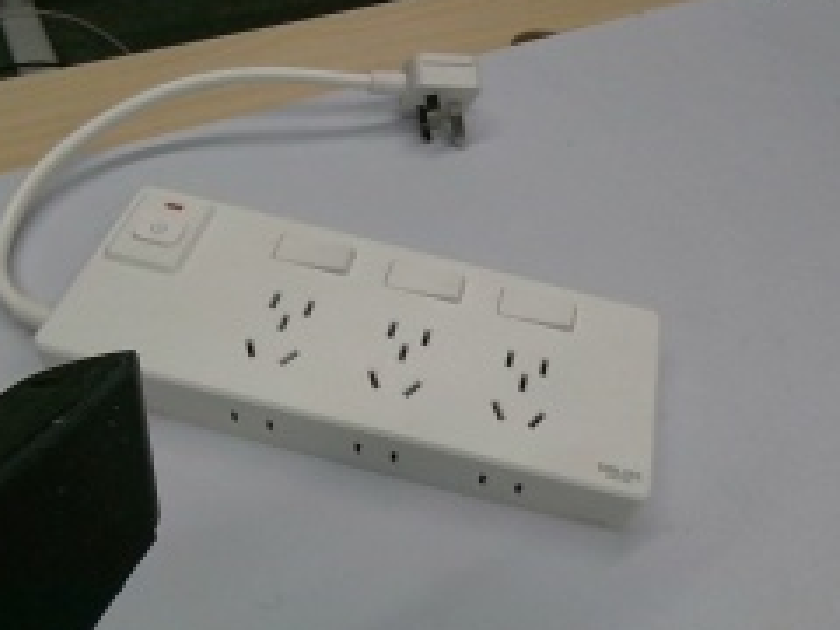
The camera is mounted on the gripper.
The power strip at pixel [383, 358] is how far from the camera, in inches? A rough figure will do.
Seen from the camera, the power strip at pixel [383, 358] lies at a depth of 10 inches.

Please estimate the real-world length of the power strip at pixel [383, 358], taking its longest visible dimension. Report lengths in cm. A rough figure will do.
The physical length of the power strip at pixel [383, 358] comes to roughly 21 centimetres.

